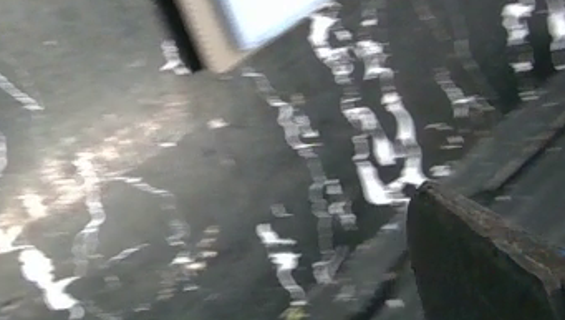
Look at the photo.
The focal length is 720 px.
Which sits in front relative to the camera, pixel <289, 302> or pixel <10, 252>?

Pixel <10, 252>, it seems.

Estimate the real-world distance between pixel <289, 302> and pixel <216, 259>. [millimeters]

Roughly 47 mm.

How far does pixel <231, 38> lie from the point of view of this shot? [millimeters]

Roughly 299 mm.

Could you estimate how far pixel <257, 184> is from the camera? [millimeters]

About 330 mm from the camera.

